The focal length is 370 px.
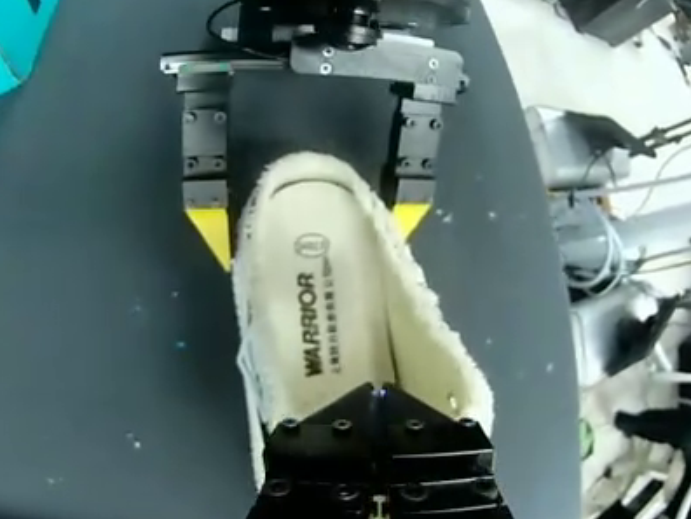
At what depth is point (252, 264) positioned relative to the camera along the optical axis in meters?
0.159

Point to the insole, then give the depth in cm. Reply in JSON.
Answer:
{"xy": [334, 325], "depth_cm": 16.4}

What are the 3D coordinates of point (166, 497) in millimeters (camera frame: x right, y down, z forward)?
(-109, 139, 166)

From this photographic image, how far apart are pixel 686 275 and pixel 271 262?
7.861 ft

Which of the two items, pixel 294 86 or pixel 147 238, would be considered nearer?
pixel 147 238

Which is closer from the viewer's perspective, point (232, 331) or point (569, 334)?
point (232, 331)

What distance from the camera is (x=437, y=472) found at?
0.071m

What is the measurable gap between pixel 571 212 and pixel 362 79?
0.851 metres

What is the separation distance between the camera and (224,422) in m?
0.184

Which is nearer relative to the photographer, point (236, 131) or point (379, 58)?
point (379, 58)

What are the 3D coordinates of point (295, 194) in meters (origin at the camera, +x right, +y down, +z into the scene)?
(-0.024, -0.030, 0.171)

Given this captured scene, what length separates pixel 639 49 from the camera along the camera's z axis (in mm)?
1773

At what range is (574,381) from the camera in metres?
0.260

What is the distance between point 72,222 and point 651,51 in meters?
3.505

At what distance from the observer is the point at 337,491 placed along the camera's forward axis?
0.222 feet

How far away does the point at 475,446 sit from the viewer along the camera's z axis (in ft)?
0.242

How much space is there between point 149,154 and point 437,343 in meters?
0.186

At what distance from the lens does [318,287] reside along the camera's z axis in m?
0.167
